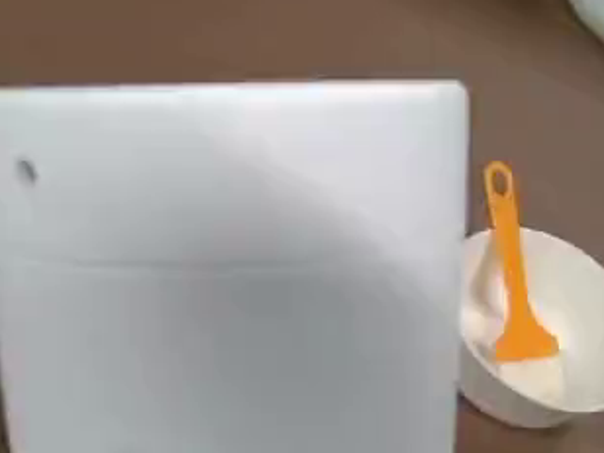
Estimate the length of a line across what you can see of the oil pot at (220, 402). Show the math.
Real size ≈ 5.1 cm
Edges: (6, 418), (453, 418)
Apparent size = 453 − 6 = 447 px
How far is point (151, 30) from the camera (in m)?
0.530
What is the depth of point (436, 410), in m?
0.086
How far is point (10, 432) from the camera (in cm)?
8.7
